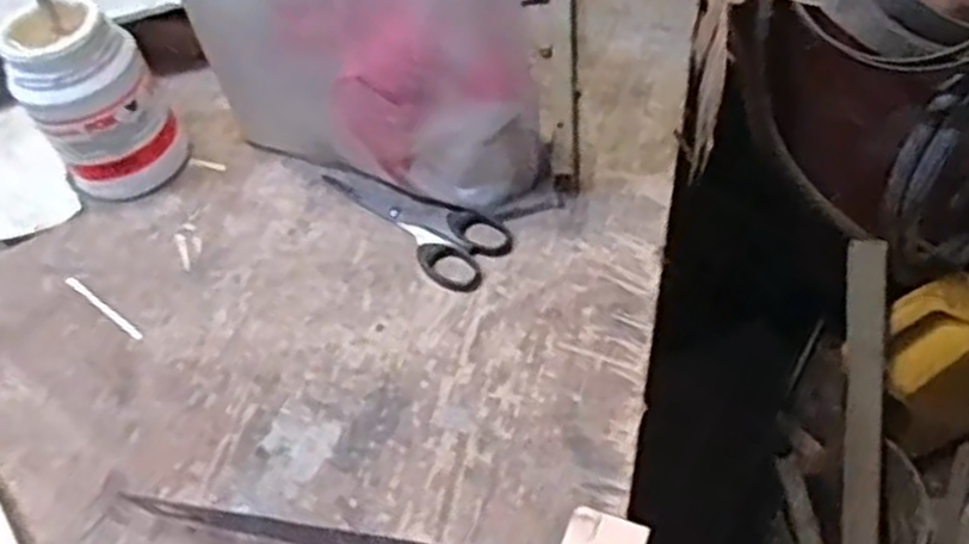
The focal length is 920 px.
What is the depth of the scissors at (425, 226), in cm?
64.2
